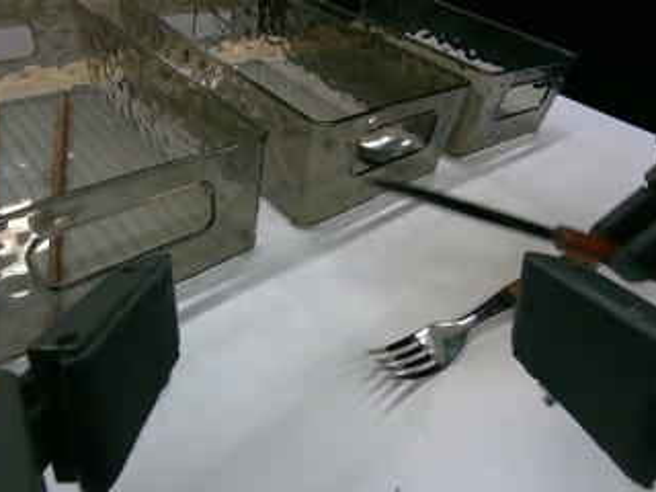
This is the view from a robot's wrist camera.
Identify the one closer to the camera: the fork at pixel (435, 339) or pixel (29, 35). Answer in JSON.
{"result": "fork at pixel (435, 339)"}
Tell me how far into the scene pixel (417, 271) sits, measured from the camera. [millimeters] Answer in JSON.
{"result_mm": 278}
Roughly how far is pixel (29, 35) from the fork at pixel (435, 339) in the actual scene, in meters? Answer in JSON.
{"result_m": 0.377}
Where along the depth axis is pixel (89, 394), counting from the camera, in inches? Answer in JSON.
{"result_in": 2.4}
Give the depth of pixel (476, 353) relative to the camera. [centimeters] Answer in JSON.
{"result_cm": 23.8}
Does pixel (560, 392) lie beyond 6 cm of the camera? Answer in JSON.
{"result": true}
